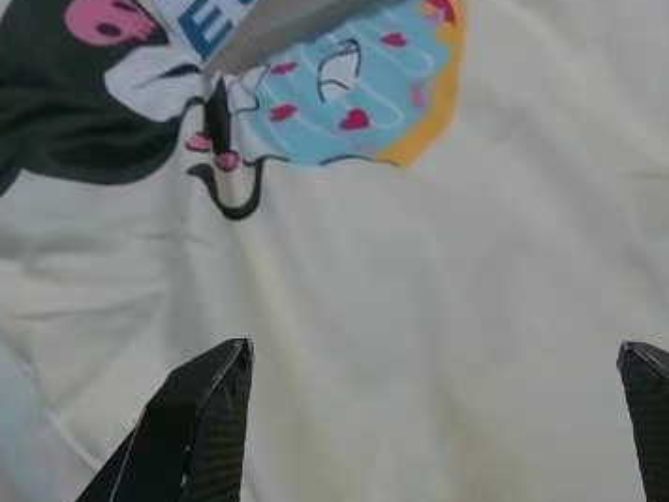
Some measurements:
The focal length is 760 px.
### Compute the depth of point (x=418, y=363) in camera coordinates. Use m. Just the number.
0.231

### Is point (x=200, y=247) further away from the camera than point (x=160, y=83)? (yes/no)
no

### I want the depth gap: how far behind point (x=369, y=465) is point (x=77, y=371) (m)? Just the number.
0.052

